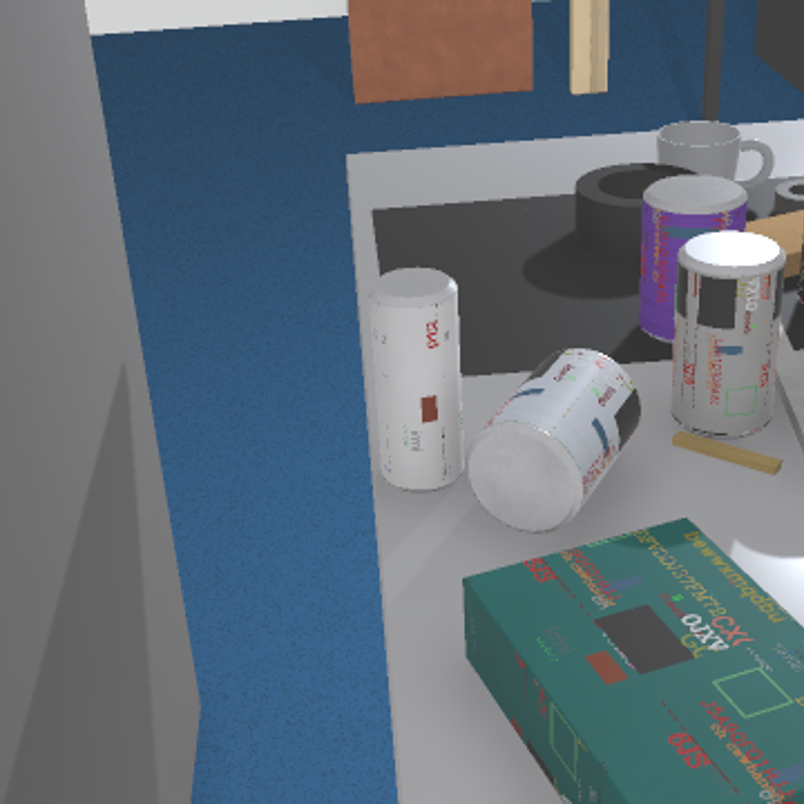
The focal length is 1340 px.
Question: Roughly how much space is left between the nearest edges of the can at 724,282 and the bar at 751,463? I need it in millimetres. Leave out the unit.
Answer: 7

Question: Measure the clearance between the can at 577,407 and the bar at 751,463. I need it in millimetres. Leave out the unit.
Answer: 35

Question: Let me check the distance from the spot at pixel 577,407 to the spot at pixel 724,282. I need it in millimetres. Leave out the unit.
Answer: 128

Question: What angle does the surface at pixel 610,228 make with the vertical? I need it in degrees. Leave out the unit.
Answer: 0

